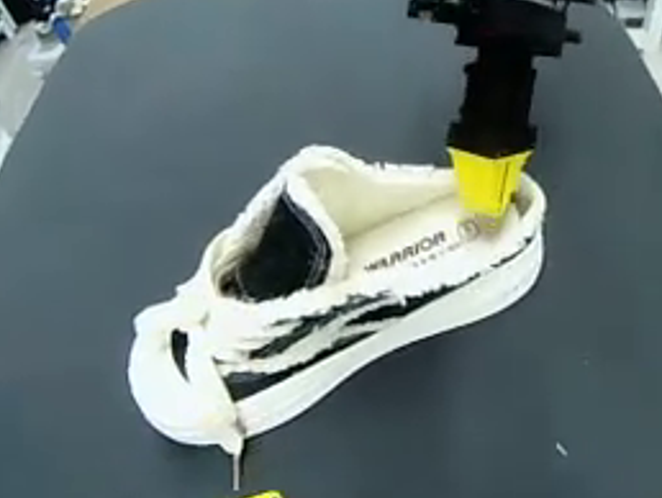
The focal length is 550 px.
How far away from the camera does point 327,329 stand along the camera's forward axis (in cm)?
25.9

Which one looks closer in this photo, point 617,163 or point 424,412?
point 424,412

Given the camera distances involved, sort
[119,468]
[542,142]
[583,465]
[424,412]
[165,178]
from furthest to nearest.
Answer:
1. [165,178]
2. [542,142]
3. [119,468]
4. [424,412]
5. [583,465]

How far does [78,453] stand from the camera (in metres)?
0.338

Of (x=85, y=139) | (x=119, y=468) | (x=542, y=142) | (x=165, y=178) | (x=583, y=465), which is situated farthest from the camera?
(x=85, y=139)

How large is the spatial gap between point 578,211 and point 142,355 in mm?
283

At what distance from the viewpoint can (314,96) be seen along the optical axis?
0.453m

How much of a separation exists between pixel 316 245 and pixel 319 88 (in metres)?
0.253

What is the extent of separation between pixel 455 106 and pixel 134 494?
14.05 inches

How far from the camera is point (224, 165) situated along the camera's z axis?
0.436 metres

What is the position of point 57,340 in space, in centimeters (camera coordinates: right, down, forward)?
(-22.6, 6.4, 39.7)

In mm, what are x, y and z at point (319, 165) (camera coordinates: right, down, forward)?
(-6, -40, 258)

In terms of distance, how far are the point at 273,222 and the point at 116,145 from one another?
324 mm

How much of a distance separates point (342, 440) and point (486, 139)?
17.7cm

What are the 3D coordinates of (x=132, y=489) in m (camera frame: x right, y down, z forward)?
(-0.137, 0.146, 0.312)

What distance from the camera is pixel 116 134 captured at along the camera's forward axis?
20.28 inches

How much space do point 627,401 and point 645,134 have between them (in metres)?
0.207

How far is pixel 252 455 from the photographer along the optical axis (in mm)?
300

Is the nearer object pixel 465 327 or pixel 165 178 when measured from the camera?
pixel 465 327

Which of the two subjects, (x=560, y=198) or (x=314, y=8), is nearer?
(x=560, y=198)

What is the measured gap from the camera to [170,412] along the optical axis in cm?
28.5

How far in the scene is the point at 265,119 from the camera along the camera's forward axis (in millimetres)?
453

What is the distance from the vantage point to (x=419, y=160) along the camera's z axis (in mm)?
381
